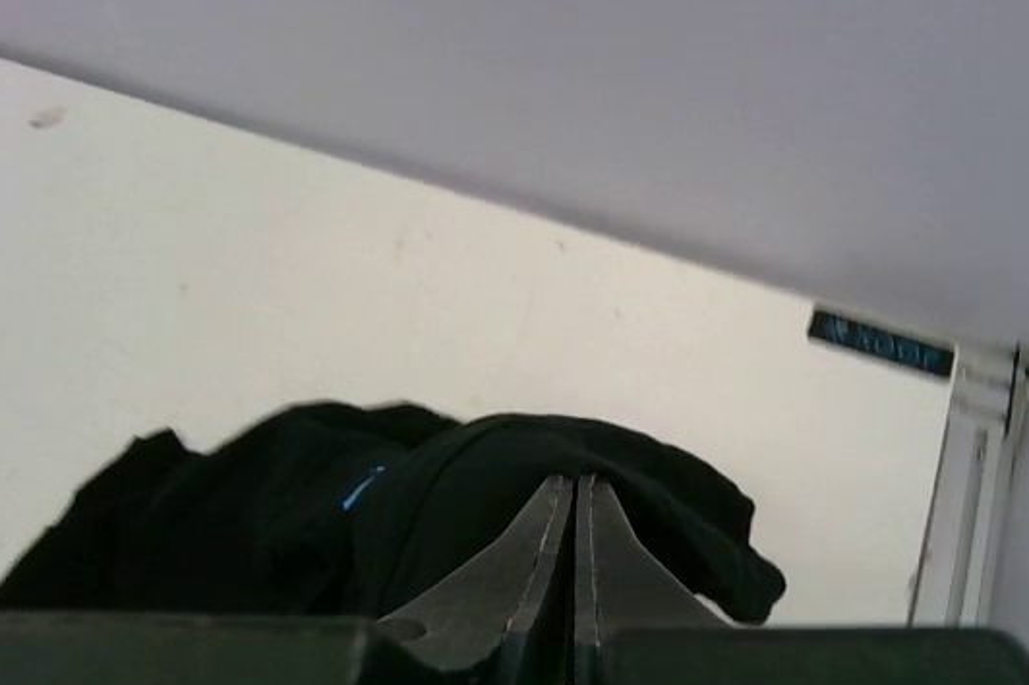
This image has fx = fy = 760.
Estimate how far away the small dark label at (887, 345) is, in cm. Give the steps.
Physical size: about 11.0 cm
Opposite edges: (811, 322), (951, 365)
Size in pixels = sqrt((951 - 811)^2 + (365 - 322)^2) = 146 px
Depth = focal length * physical size / size in pixels = 760 * 11.0 / 146 = 57.3 cm
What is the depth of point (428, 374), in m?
0.568
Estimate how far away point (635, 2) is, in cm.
46.2
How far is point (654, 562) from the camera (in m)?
0.099
